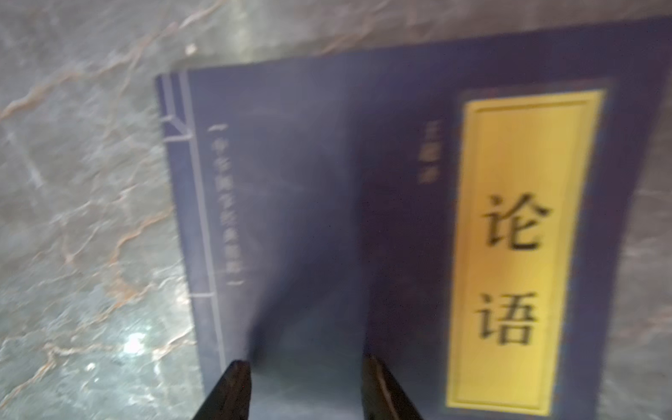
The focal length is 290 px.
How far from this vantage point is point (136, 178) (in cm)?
9.4

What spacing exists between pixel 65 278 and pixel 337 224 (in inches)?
4.32

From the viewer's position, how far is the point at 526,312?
0.102 meters

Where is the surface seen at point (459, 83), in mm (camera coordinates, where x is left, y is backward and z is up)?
(-35, -88, 34)

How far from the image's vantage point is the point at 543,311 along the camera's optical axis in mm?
102

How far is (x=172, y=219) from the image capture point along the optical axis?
0.097 m

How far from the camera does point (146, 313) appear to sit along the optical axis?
0.104 m

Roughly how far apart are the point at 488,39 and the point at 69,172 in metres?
0.142

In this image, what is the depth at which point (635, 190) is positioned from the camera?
96mm

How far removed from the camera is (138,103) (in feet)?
0.292

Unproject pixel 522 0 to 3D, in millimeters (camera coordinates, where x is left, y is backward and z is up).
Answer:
(-50, -86, 54)

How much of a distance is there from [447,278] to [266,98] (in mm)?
80

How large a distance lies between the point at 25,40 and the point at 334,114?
0.105 metres

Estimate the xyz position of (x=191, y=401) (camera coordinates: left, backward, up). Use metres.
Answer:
(0.061, -0.112, -0.075)

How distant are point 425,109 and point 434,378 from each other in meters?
0.086

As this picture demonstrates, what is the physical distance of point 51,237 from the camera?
98mm

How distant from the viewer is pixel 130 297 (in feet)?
0.338

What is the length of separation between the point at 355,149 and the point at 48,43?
10.6 centimetres
